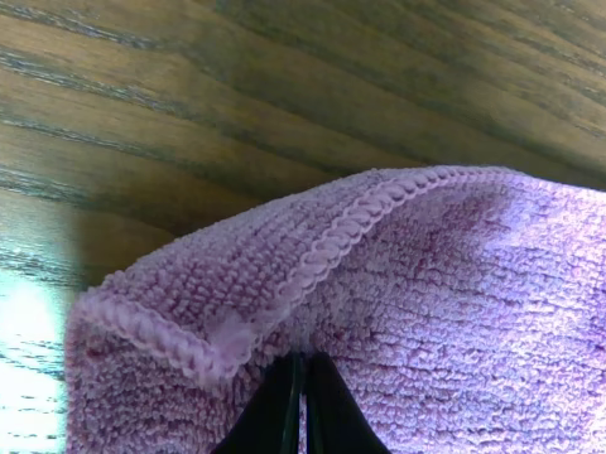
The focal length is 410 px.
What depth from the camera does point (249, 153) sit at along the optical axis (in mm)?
88

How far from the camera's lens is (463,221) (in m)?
0.101

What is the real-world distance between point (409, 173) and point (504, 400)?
73mm

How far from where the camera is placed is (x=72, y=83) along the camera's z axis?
7.6cm

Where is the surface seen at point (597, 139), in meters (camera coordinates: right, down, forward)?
(0.083, -0.025, 0.115)

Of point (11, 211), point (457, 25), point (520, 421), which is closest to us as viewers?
point (11, 211)

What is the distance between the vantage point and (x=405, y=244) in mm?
98

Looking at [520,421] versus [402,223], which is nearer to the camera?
[402,223]

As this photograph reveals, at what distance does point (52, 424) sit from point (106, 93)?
69mm

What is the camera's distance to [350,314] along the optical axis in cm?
9.5

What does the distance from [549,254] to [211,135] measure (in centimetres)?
9.3

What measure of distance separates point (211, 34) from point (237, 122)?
1.8cm

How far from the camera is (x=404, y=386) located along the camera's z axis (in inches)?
4.08

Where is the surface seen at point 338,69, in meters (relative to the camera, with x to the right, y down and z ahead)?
(0.008, -0.035, 0.090)

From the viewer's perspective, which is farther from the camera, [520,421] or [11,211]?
[520,421]

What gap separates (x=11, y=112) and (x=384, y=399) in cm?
10.2

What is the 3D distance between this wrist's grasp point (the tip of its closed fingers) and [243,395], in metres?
0.014

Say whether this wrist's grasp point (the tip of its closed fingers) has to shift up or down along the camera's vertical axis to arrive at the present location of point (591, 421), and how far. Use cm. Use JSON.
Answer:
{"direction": "down", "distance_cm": 2.8}

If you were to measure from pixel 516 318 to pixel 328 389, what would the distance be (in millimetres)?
65

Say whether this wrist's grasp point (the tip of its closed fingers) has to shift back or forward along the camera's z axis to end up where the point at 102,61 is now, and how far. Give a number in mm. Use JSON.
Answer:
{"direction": "back", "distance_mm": 19}

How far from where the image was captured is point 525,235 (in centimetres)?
10.6

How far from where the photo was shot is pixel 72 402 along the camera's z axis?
8.3 cm

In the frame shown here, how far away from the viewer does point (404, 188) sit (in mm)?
88

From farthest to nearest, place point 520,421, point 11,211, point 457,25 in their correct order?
point 520,421, point 457,25, point 11,211

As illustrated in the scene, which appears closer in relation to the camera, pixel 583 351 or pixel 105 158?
pixel 105 158

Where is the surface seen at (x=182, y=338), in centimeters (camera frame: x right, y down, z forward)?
(-2.2, 2.1, 7.5)

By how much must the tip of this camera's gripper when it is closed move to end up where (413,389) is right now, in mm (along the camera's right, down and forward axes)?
(30, 8, 9)
